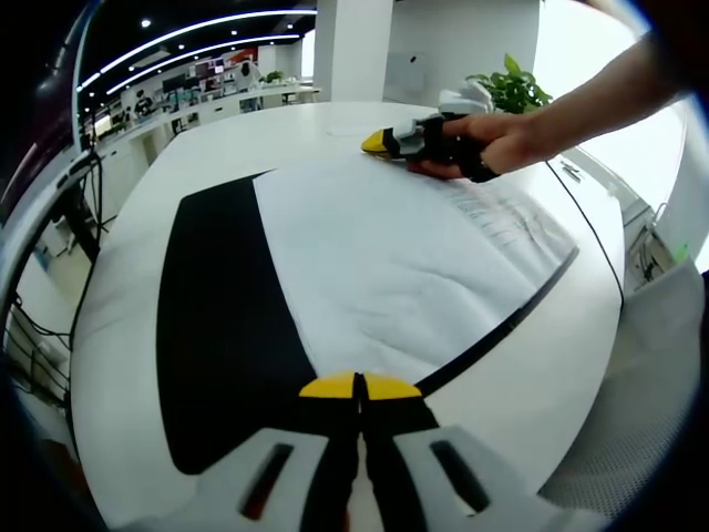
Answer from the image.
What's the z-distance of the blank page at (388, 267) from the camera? ~0.177 metres
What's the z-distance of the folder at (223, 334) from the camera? ~0.131 metres
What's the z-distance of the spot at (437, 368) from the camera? ~0.125 metres
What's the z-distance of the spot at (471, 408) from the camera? ~0.108 metres
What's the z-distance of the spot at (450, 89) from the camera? ~2.051 metres
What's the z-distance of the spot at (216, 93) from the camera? ~2.436 metres
